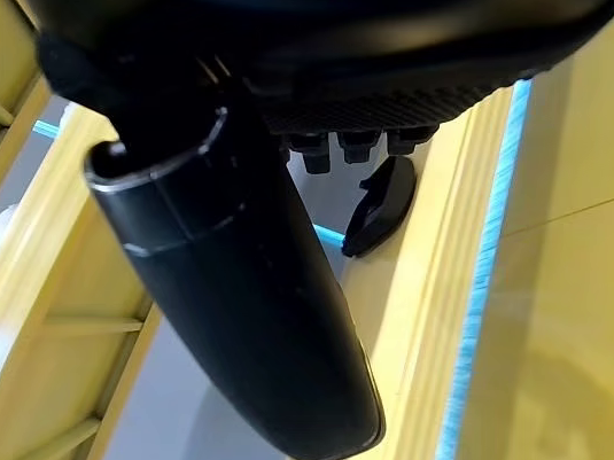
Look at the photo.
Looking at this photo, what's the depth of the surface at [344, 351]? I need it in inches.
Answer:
The camera is 2.7in from the surface at [344, 351].
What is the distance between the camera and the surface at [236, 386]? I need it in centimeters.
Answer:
The camera is 6.5cm from the surface at [236, 386].
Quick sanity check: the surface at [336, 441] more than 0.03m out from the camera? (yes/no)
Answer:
Yes.
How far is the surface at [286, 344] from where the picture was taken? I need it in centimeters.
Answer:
I'd say 6.2cm.
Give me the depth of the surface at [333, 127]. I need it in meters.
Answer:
0.078m or so.
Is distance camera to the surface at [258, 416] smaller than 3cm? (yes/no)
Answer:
No.
